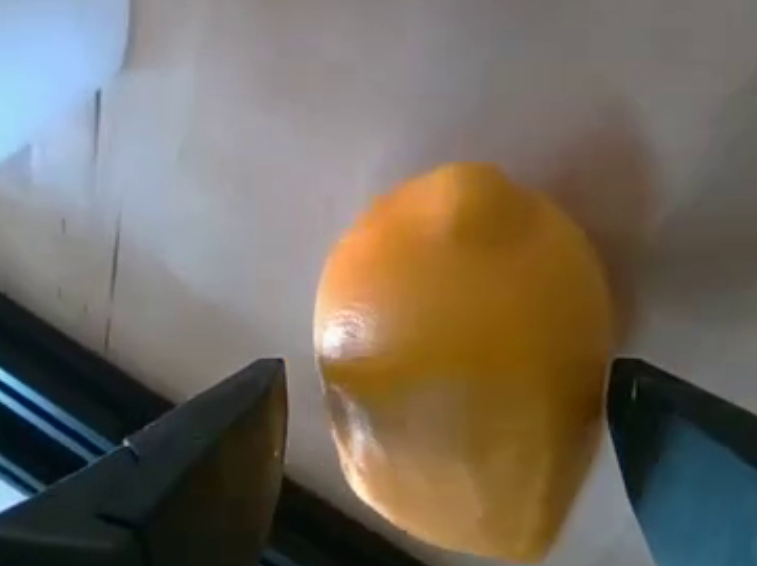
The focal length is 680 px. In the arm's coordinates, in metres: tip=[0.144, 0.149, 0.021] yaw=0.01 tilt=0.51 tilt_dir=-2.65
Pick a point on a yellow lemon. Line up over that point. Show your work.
Yellow lemon: at (462, 298)
Going straight down, the gripper lands at: (457, 394)
Offset right in the picture ≈ 0.001 m
Offset up in the picture ≈ 0.022 m
Picture right, in the arm's axes = (cos(yaw), sin(yaw)) = (cos(0.01), sin(0.01)) = (1.000, 0.010)
Picture up, in the arm's axes = (-sin(yaw), cos(yaw)) = (-0.010, 1.000)
Move = offset right * picture right + offset up * picture up = 0.001 * (1.000, 0.010) + 0.022 * (-0.010, 1.000) = (0.001, 0.022) m
Target = tip + move = (0.144, 0.149) + (0.001, 0.022) = (0.145, 0.171) m
Length of the move = sqrt(0.001^2 + 0.022^2) = 0.022 m
Lined up before moving (within 0.02 m)? 0.022 >= 0.02, so no
